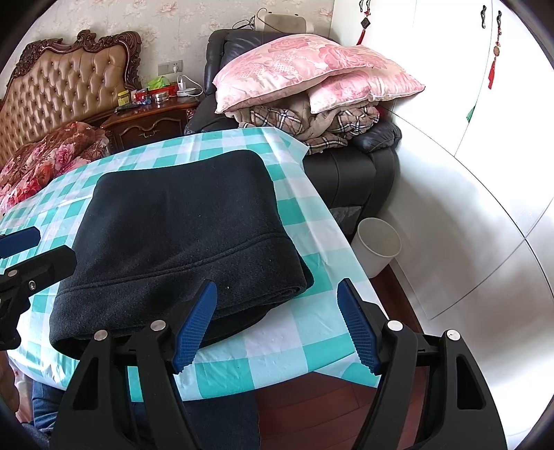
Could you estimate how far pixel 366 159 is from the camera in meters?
0.80

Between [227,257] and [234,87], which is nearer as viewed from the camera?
[227,257]

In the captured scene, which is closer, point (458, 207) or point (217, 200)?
point (217, 200)

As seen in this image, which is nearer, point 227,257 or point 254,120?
point 227,257

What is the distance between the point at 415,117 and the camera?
683mm

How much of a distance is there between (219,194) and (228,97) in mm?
520

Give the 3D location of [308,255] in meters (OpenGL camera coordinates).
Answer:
(0.039, -0.034, -0.277)

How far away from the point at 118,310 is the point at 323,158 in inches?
30.21

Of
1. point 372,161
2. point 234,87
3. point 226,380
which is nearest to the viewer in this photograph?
point 226,380

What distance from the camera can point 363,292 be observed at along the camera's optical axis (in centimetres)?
24.4

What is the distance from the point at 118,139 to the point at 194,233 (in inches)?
45.38

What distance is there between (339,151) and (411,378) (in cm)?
84.4

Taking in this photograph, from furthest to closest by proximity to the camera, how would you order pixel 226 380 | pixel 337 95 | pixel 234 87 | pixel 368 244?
pixel 368 244 > pixel 337 95 > pixel 234 87 > pixel 226 380

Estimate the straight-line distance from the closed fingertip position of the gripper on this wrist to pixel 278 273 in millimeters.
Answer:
41

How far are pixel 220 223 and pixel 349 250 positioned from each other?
0.592 ft

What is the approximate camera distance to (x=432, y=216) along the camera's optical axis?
2.348 ft

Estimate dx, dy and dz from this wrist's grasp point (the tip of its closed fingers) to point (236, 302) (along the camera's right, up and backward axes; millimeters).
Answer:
(-34, -20, -27)

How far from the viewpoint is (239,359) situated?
0.602 feet

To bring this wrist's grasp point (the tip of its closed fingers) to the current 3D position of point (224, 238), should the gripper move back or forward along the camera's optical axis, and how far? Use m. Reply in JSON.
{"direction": "forward", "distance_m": 0.068}

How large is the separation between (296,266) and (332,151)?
2.338 feet

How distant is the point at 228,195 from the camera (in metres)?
0.24

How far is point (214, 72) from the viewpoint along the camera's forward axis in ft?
3.01

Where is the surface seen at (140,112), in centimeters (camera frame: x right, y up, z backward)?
(-73.9, 63.0, -84.2)

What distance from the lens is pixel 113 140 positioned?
0.85 m

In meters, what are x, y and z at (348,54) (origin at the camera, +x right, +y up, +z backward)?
(0.238, 0.600, -0.518)

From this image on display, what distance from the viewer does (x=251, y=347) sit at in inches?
7.65

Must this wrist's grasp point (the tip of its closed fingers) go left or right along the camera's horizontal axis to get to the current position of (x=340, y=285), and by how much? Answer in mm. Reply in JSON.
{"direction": "right", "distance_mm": 33}
